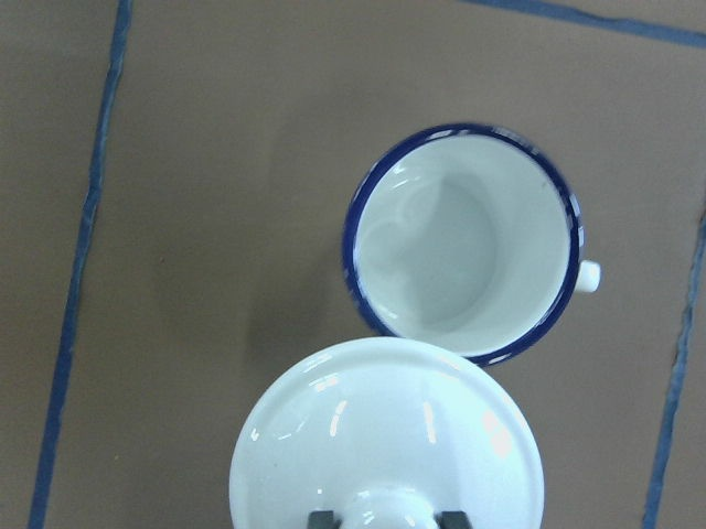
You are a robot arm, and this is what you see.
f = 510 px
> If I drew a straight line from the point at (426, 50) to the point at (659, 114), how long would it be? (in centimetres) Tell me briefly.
About 16.4 centimeters apart.
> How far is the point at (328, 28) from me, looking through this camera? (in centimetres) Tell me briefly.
33.7 centimeters from the camera.
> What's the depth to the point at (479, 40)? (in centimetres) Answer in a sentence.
The point at (479, 40) sits about 34.2 centimeters away.
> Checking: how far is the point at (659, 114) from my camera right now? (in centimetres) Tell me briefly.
Depth: 34.7 centimeters.
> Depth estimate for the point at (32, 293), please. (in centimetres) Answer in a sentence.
It's about 32.7 centimeters away.
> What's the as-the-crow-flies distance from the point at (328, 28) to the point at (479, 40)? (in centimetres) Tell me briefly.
Around 10.1 centimeters.
